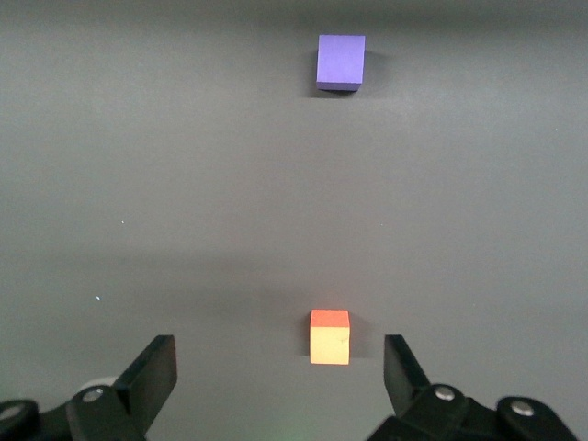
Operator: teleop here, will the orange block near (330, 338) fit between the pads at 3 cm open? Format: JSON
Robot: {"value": false}
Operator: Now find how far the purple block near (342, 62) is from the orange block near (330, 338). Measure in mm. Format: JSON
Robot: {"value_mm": 398}
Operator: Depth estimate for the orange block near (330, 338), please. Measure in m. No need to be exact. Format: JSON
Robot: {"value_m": 0.54}
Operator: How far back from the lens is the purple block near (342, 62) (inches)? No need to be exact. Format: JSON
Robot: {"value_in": 19}
